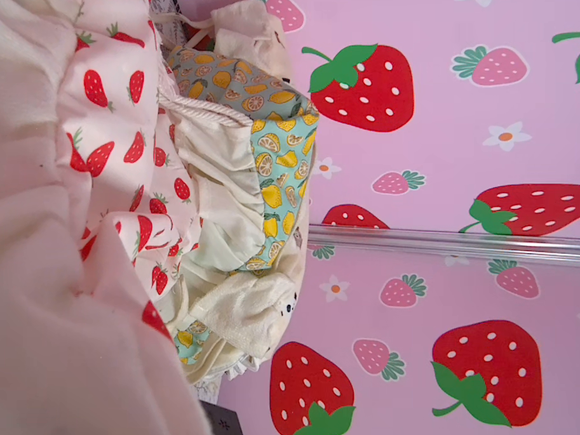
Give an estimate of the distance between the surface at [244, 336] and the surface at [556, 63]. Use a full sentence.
The vector from the surface at [244, 336] to the surface at [556, 63] has a length of 0.571 m.
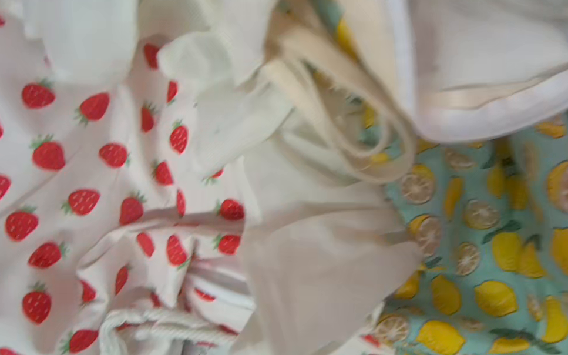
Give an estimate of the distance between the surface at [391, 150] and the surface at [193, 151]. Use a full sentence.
The vector from the surface at [391, 150] to the surface at [193, 151] has a length of 0.122 m.
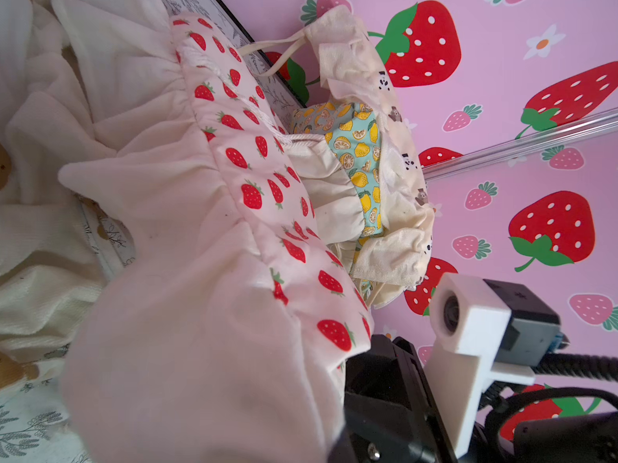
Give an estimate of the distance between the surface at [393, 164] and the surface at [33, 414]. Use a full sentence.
The vector from the surface at [393, 164] to the surface at [33, 414] has a length of 0.421 m.
